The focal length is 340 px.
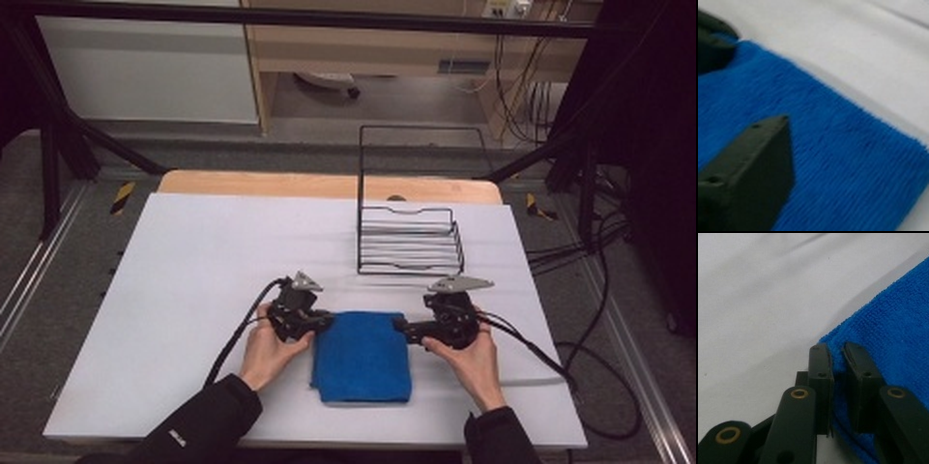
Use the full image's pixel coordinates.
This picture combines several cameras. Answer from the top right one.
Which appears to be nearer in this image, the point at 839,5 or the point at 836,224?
the point at 836,224

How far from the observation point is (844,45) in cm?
19.2

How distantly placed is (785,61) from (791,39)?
3.7 cm

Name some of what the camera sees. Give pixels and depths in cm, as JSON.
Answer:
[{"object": "cloth", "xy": [816, 134], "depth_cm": 14.9}]

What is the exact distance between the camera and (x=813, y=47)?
19.9 cm

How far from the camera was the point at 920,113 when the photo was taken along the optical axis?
0.154m

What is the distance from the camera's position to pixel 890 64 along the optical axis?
0.175 meters

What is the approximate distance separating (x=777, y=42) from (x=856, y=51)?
0.051 m

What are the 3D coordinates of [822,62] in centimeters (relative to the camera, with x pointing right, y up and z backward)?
(0.6, 2.9, -19.1)

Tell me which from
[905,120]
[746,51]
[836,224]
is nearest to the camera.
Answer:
[836,224]

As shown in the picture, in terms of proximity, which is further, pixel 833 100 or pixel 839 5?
pixel 839 5

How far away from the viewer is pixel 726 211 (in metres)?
0.066

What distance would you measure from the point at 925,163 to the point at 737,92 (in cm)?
9.7

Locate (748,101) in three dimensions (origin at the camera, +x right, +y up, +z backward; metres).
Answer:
(-0.030, 0.007, -0.171)

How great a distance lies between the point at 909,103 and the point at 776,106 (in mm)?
63

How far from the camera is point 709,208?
6.7cm

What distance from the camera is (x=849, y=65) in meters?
0.184

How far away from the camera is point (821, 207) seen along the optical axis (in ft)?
0.430
